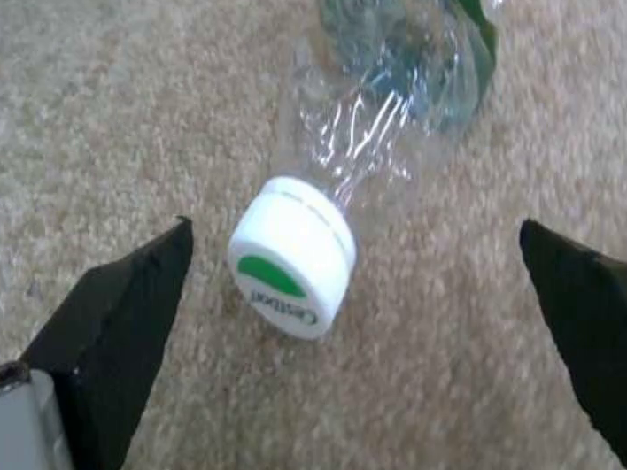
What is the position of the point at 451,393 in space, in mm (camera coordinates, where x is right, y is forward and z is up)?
(42, 131, -36)

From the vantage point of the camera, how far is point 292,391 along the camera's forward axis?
129mm

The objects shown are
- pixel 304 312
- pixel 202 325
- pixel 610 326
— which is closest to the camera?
pixel 610 326

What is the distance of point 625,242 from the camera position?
158 mm

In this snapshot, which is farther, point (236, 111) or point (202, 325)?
point (236, 111)

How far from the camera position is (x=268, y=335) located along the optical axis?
0.14 meters

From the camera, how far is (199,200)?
6.38 inches

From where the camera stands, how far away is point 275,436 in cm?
12.3

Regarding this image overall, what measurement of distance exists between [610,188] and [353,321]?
0.12 meters

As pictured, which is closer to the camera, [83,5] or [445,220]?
[445,220]

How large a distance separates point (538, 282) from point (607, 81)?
0.13 meters

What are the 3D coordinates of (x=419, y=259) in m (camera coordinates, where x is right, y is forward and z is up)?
(0.037, 0.152, -0.006)

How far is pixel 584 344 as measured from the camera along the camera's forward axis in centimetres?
9.6

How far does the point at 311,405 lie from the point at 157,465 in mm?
44

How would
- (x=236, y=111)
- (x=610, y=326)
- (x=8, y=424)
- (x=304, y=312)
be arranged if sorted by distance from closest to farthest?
(x=8, y=424)
(x=610, y=326)
(x=304, y=312)
(x=236, y=111)

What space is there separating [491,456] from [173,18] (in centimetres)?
20.0

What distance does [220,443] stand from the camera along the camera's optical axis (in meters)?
0.12

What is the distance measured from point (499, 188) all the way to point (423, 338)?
62mm

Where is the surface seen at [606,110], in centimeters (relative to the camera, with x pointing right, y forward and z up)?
(13.3, 19.2, 4.3)

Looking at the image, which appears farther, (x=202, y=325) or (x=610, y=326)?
(x=202, y=325)

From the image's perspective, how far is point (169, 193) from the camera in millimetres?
164

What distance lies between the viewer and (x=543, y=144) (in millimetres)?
181

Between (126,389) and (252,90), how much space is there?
128 mm
